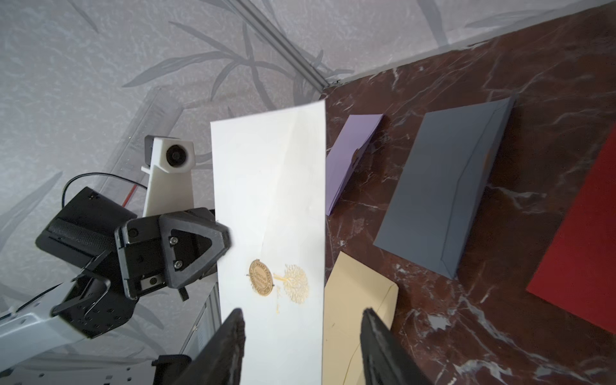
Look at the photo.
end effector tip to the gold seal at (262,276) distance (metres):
0.069
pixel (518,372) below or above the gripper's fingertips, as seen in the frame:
below
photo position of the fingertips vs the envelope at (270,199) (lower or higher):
lower
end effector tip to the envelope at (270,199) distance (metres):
0.072
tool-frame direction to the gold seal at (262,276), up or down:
down
